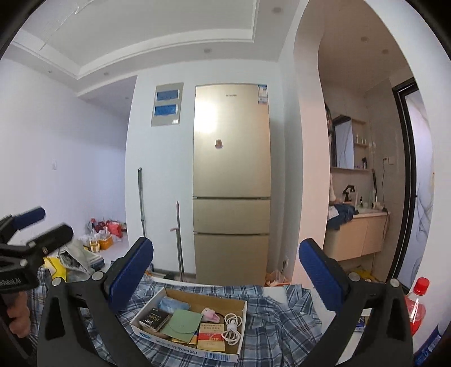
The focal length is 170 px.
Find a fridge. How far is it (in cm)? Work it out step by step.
Pixel: (232, 152)
Endpoints: (193, 184), (270, 185)
Size in the image = √((270 − 193)² + (185 − 184)²) = 77 px
True size ≈ 51.7 cm
Depth = focal length × true size / size in the image = 170 × 51.7 / 77 = 114.1 cm
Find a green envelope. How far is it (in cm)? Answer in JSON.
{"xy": [183, 323], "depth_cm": 30.3}
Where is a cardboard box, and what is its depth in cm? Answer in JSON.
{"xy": [198, 302], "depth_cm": 40.3}
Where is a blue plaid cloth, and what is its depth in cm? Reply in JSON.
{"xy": [279, 331], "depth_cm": 28.6}
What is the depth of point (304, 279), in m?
1.221
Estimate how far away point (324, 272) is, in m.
0.074
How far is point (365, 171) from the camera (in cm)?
152.4
